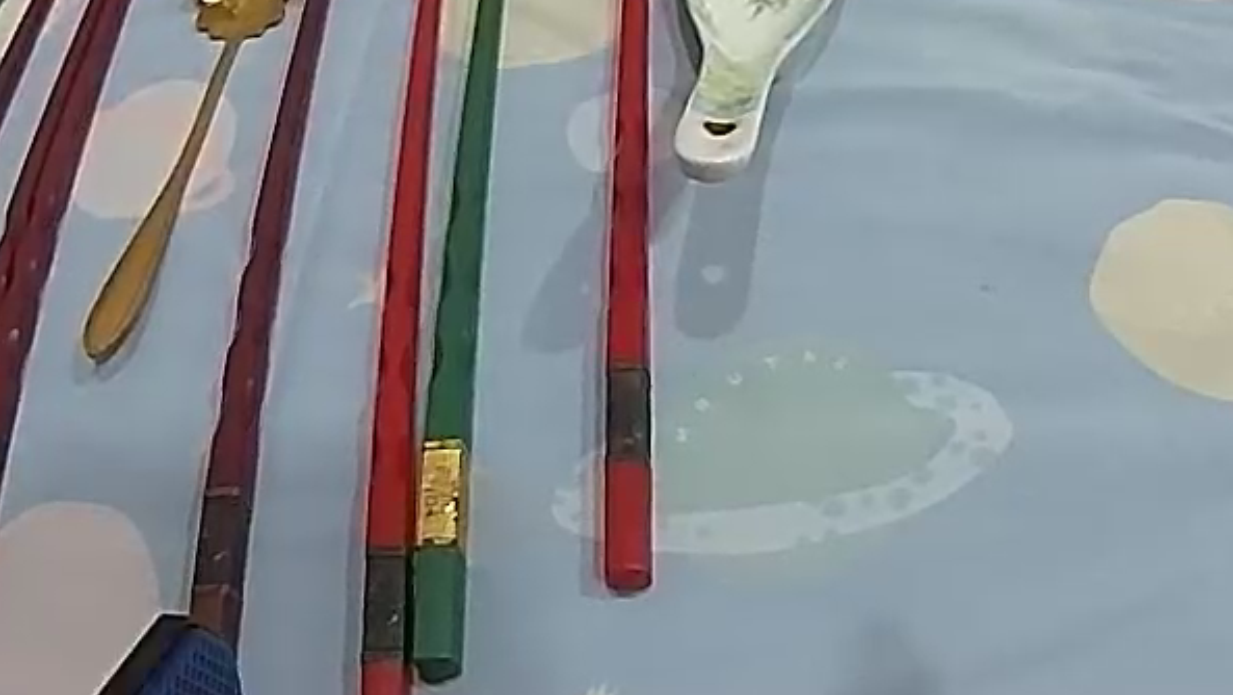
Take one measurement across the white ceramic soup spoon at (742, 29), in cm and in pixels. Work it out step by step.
True size ≈ 2.9 cm
Endpoints: (680, 29), (818, 29)
Size in the image = 818 - 680 = 138 px
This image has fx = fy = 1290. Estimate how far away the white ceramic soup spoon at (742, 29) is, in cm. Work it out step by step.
Depth = focal length * true size / size in the image = 1290 * 2.9 / 138 = 27.1 cm
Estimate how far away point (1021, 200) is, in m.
0.245
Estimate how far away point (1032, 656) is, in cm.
18.9
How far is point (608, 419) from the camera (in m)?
0.212
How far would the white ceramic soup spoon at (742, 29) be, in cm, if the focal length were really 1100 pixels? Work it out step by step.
Depth = focal length * true size / size in the image = 1100 * 2.9 / 138 = 23.1 cm
